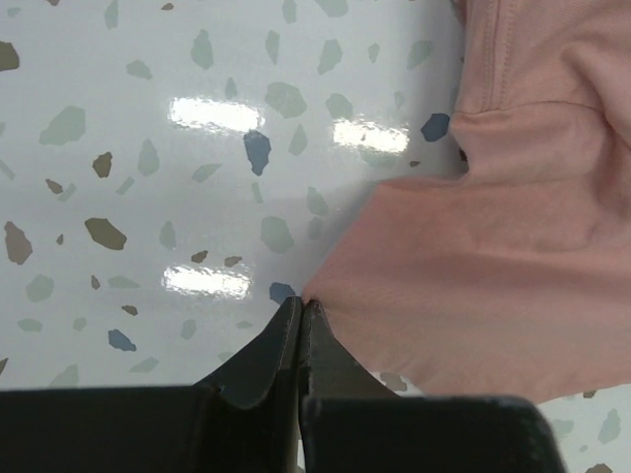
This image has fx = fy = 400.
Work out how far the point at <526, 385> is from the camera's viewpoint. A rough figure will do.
It's roughly 21 cm from the lens.
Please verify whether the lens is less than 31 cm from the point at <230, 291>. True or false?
True
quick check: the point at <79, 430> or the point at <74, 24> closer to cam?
The point at <79, 430> sits closer.
